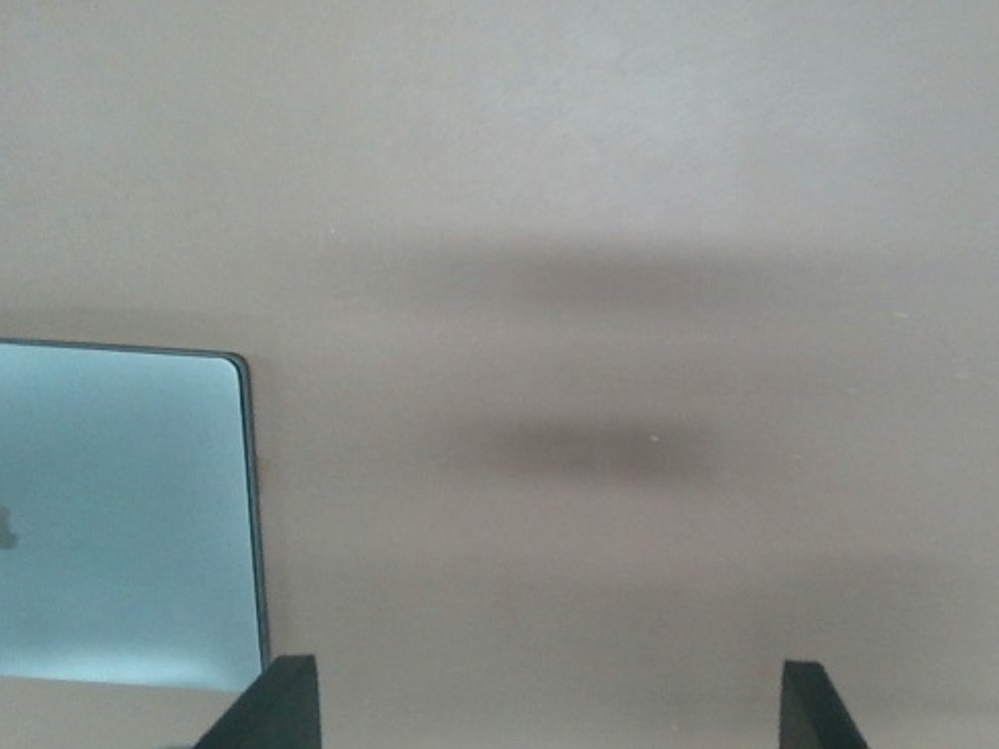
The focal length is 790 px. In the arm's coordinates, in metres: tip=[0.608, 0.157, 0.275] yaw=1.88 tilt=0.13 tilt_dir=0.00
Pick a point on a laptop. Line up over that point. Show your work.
Laptop: at (100, 544)
Going straight down, the gripper lands at: (606, 381)
Error right in the picture ≈ -0.299 m
Error up in the picture ≈ -0.095 m
Picture right, in the arm's axes = (cos(yaw), sin(yaw)) = (cos(1.88), sin(1.88)) = (-0.304, 0.953)
Picture up, in the arm's axes = (-sin(yaw), cos(yaw)) = (-0.953, -0.304)
Move = error right * picture right + error up * picture up = -0.299 * (-0.304, 0.953) + (-0.095) * (-0.953, -0.304) = (0.181, -0.256) m
New position = tip + move = (0.608, 0.157) + (0.181, -0.256) = (0.789, -0.099) m
Length of the move = sqrt(0.181^2 + (-0.256)^2) = 0.314 m
Lined up before moving (within 0.02 m)? 0.314 >= 0.02, so no
